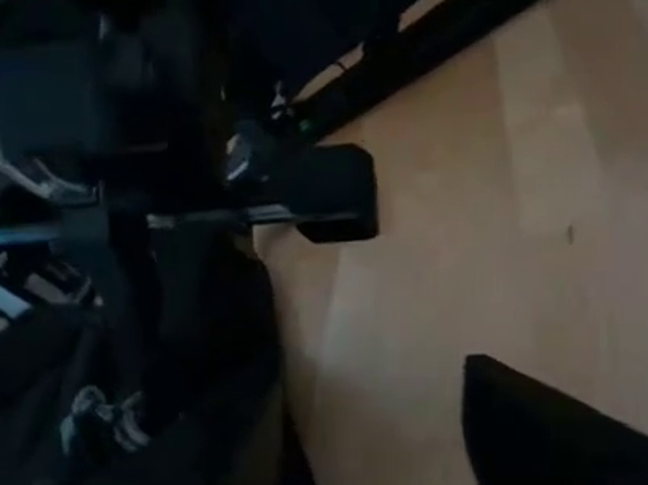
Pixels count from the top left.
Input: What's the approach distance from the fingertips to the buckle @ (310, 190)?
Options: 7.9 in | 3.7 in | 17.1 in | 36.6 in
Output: 3.7 in
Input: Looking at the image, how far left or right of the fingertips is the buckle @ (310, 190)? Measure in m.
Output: Left: 0.012 m
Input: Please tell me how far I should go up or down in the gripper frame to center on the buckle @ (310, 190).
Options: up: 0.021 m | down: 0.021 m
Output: up: 0.021 m
